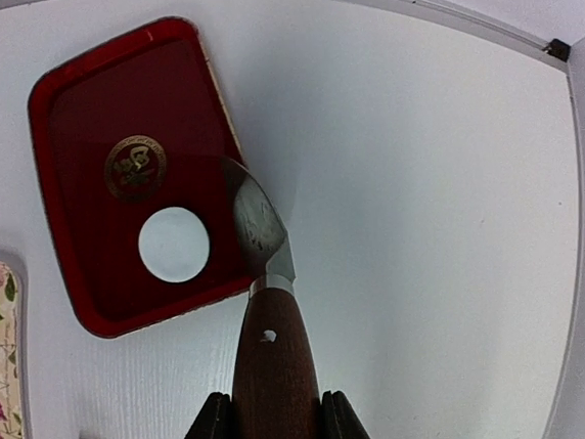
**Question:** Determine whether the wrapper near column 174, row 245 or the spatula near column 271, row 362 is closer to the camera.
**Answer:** The spatula.

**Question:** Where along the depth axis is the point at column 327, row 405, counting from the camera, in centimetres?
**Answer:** About 8 cm.

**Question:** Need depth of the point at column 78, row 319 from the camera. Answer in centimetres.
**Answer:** About 23 cm.

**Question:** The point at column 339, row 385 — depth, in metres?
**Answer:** About 0.26 m.

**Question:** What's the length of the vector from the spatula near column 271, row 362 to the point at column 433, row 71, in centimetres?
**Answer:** About 30 cm.

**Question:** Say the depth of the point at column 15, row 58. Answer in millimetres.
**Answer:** About 261 mm.

